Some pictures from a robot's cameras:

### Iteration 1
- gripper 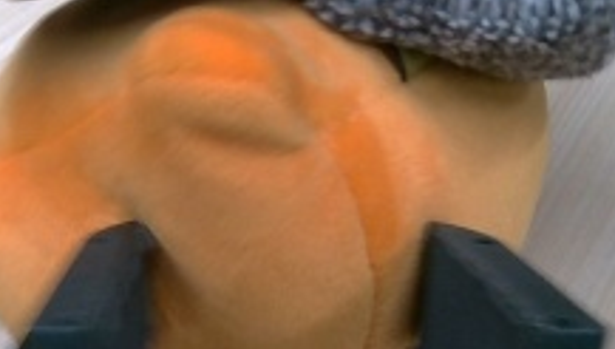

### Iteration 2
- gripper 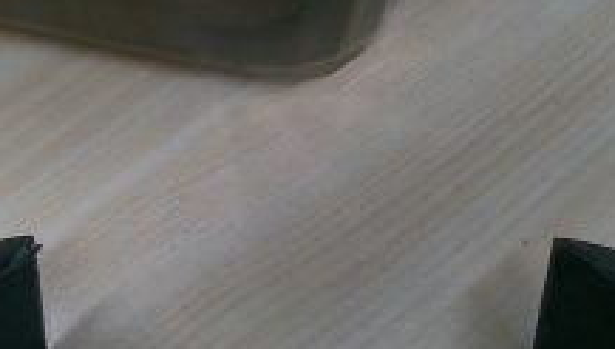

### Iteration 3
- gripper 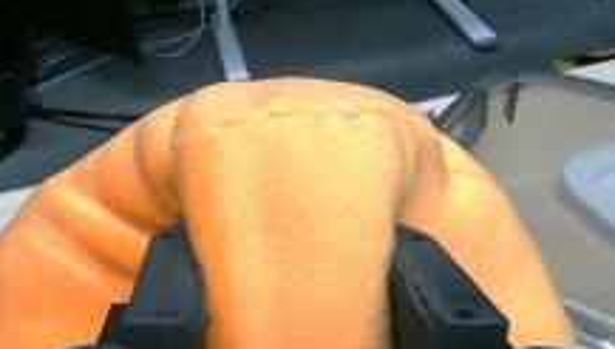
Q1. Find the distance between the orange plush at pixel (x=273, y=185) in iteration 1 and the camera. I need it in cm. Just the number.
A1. 9.0

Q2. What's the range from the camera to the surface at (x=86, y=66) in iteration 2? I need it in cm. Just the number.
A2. 13.3


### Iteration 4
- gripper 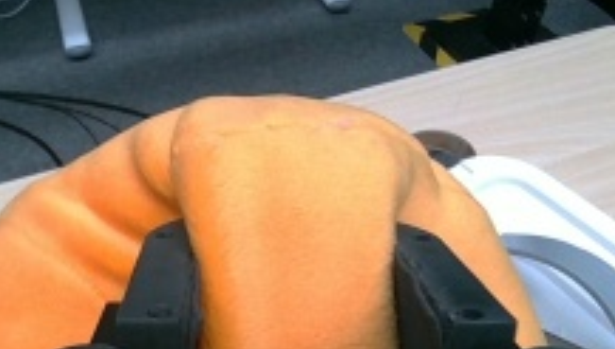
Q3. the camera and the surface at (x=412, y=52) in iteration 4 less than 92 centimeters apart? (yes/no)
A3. no

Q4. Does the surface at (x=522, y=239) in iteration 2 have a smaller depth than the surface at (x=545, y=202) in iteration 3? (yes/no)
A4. yes

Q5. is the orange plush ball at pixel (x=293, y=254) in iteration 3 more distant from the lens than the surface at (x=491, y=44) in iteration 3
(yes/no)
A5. no

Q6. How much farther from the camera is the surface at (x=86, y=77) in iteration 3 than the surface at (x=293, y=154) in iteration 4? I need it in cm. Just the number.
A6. 187.8

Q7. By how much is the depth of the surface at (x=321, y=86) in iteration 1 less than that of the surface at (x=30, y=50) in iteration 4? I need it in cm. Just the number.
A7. 157.5

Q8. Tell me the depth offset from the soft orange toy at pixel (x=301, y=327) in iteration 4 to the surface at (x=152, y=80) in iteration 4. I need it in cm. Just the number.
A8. 150.2

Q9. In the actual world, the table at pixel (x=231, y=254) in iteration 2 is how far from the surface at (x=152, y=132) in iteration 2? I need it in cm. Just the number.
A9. 3.2

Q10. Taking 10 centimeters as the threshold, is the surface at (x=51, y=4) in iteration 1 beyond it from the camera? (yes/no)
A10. yes

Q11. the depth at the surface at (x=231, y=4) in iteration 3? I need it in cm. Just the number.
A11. 229.8

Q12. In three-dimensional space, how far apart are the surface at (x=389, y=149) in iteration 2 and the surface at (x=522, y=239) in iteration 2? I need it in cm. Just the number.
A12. 3.0

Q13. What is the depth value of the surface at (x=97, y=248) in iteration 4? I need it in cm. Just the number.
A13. 12.2

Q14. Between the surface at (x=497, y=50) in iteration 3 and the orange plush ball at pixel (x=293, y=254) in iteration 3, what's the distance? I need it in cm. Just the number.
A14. 201.2

